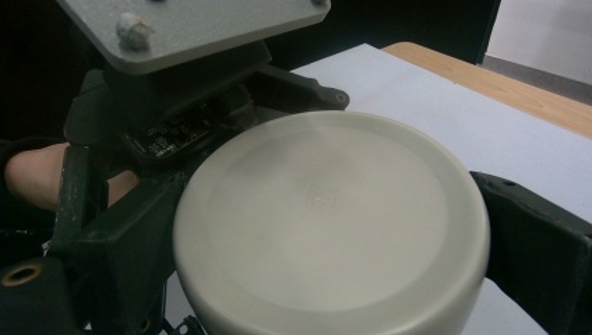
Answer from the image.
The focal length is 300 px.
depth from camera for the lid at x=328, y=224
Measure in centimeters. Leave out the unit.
7.0
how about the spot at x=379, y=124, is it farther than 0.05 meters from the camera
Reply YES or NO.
YES
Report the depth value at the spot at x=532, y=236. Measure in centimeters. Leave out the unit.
6.5
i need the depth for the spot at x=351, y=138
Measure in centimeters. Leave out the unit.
8.8
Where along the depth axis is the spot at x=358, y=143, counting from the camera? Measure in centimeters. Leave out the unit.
8.6
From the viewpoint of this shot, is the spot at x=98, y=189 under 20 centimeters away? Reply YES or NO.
YES
